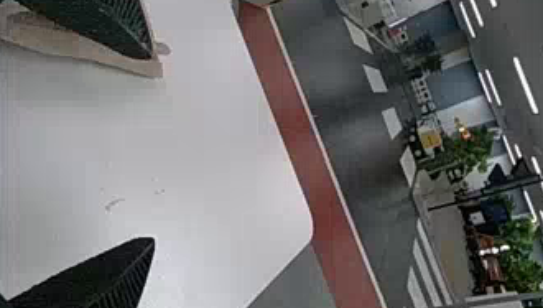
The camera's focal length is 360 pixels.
Depth reading at the spot at pixel (135, 145), in metres? Return JSON. -> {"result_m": 0.32}
Need depth of the spot at pixel (323, 25) from the camera. Report lengths in metres. Return JSON. -> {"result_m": 4.93}
Judging from the image, how far is the spot at pixel (323, 25) from the spot at pixel (56, 32), in metres? Return JSON. -> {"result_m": 5.05}
